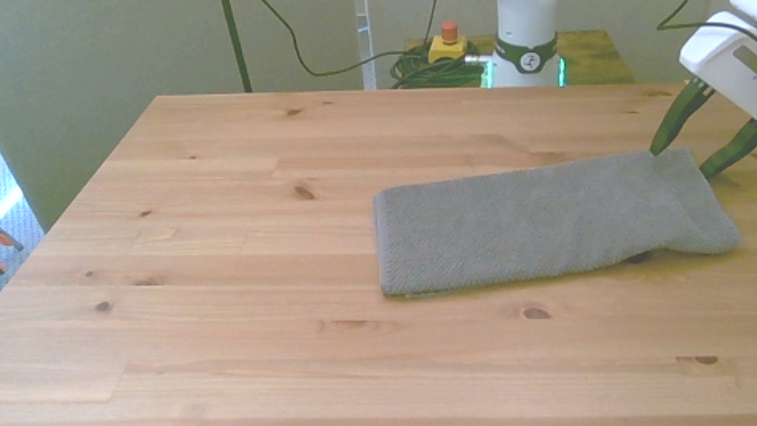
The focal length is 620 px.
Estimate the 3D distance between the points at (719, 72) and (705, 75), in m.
0.01
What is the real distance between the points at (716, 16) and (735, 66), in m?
0.06
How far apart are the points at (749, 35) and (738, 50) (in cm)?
1.9
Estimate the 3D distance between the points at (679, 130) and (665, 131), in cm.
1.6
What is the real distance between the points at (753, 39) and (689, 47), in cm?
6.2
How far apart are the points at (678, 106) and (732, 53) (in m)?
0.08
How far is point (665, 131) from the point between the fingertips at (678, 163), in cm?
5.6
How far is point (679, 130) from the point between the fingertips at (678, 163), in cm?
5.8
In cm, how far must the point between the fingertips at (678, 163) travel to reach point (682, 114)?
7.7
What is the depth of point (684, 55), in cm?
67.1
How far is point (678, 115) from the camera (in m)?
0.70
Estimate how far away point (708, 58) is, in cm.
65.0
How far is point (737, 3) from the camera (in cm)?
65.7
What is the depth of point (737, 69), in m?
0.67
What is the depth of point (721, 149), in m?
0.75
